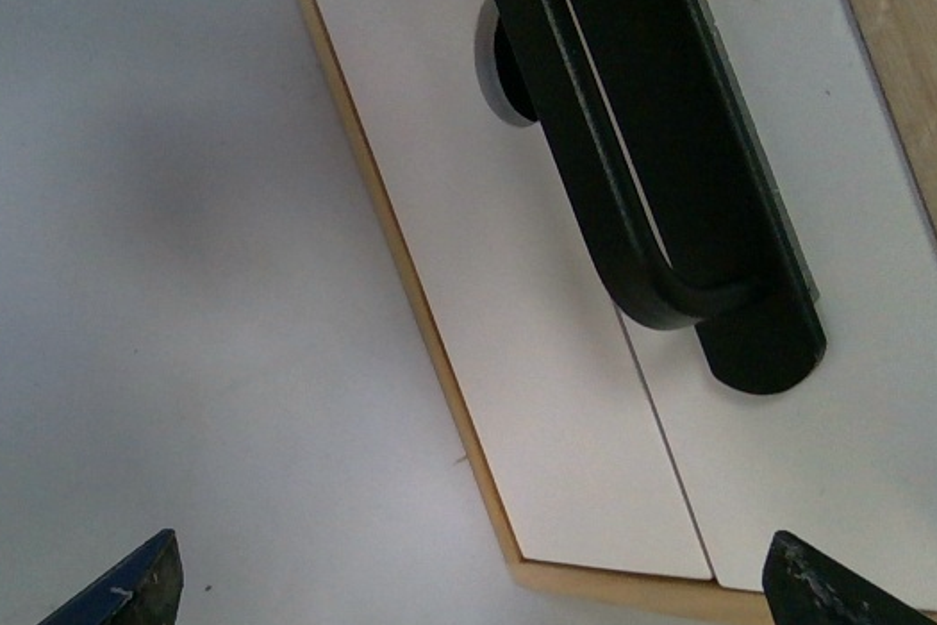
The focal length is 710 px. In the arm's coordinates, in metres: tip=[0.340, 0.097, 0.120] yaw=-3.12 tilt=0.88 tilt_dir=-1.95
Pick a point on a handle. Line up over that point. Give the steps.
Handle: pixel (654, 154)
Going straight down, the gripper lands at: (207, 566)
Gap right in the picture ~ 0.052 m
Gap up in the picture ~ 0.084 m
Picture right, in the arm's axes = (cos(yaw), sin(yaw)) = (cos(-3.12), sin(-3.12)) = (-1.000, -0.022)
Picture up, in the arm's axes = (-sin(yaw), cos(yaw)) = (0.022, -1.000)
Move = gap right * picture right + gap up * picture up = 0.052 * (-1.000, -0.022) + 0.084 * (0.022, -1.000) = (-0.050, -0.085) m
Goal = tip + move = (0.340, 0.097) + (-0.050, -0.085) = (0.290, 0.012) m
Distance to move = sqrt((-0.050)**2 + (-0.085)**2) = 0.099 m
Lined up before the move (within 0.02 m)? 0.099 >= 0.02, so no
